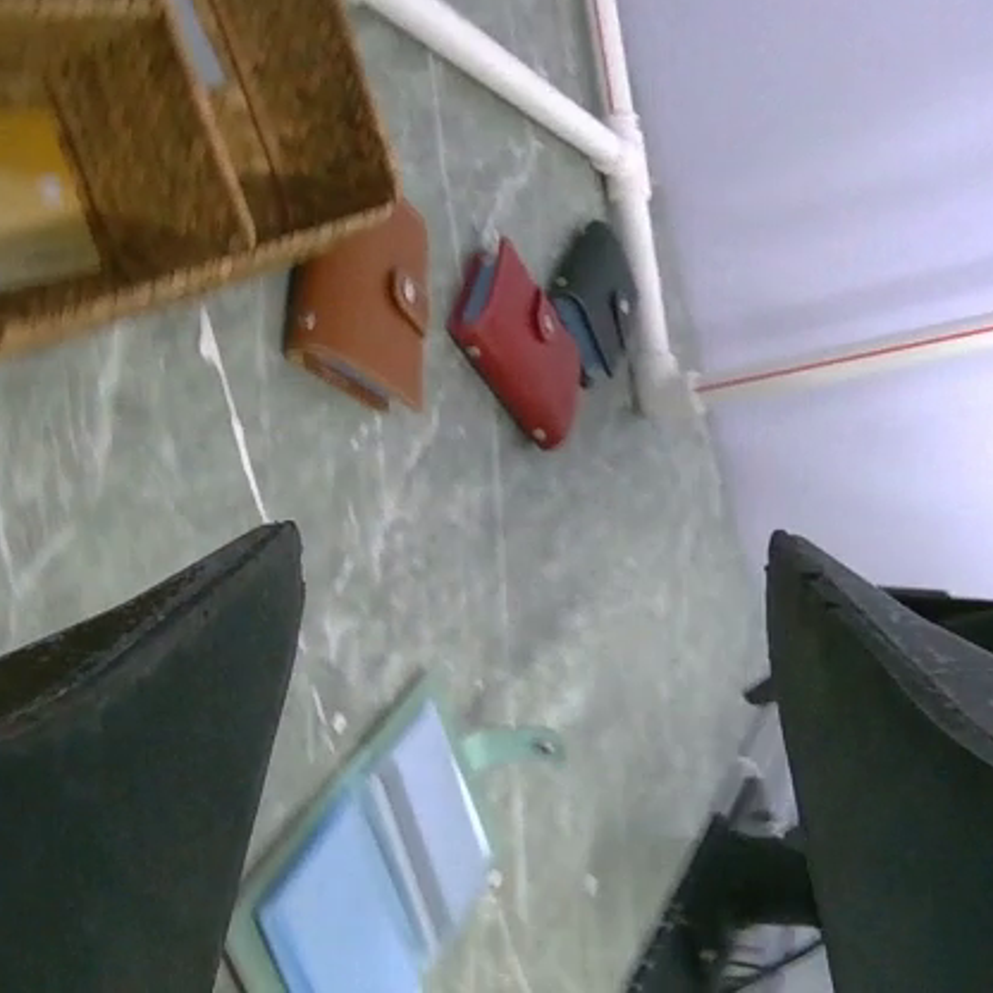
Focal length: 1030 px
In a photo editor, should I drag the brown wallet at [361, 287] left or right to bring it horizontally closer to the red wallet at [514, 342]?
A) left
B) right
B) right
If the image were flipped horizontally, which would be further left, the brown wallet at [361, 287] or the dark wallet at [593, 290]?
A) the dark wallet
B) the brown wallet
A) the dark wallet
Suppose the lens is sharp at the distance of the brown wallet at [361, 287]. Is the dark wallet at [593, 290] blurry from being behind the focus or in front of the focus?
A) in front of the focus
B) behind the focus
B) behind the focus
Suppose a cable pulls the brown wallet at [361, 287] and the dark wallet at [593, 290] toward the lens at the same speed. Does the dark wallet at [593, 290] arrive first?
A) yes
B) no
B) no
